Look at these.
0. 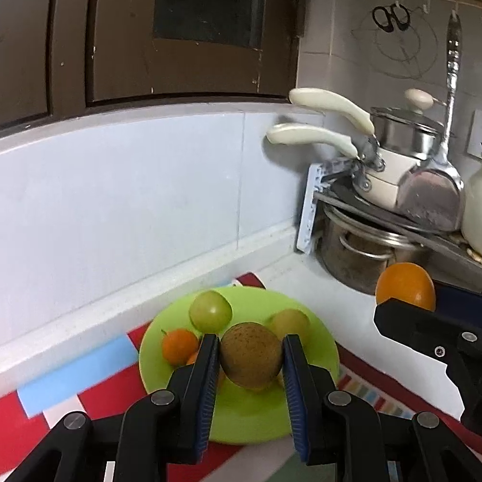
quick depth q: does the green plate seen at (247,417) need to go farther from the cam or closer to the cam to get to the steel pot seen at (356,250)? Farther
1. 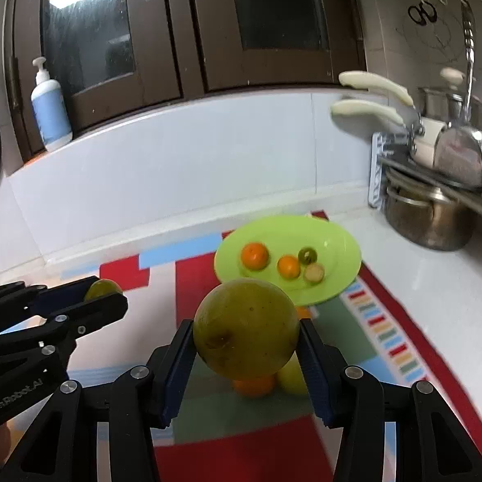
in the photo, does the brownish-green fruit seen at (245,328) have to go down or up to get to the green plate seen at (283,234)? Up
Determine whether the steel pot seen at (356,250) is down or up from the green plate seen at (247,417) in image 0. Up
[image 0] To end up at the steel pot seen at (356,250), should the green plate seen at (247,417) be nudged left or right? Right
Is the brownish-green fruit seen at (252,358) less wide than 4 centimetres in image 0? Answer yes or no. Yes
